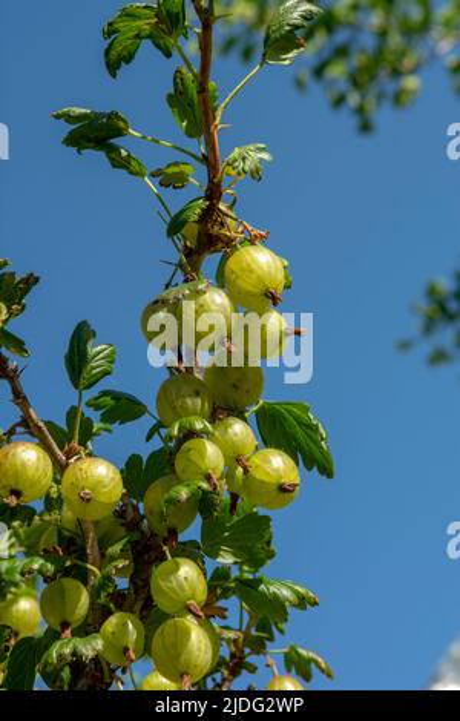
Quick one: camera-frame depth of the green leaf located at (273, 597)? Roughly 15.3 in from the viewpoint.
